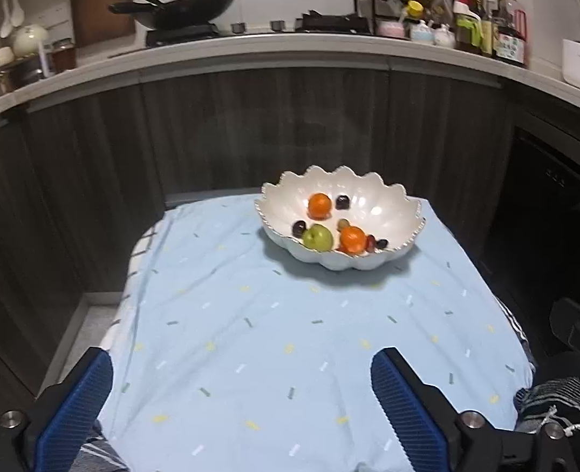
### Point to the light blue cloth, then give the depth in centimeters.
<272, 349>, 38.1 centimetres

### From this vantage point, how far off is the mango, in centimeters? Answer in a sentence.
This image doesn't seem to have a mango in it.

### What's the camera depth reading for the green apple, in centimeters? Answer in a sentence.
The distance from the camera to the green apple comes out to 50.2 centimetres.

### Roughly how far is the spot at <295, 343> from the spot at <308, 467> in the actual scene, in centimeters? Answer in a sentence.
The distance of the spot at <295, 343> from the spot at <308, 467> is about 15.9 centimetres.

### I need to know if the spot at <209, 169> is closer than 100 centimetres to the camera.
Yes

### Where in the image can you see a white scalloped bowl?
<386, 210>

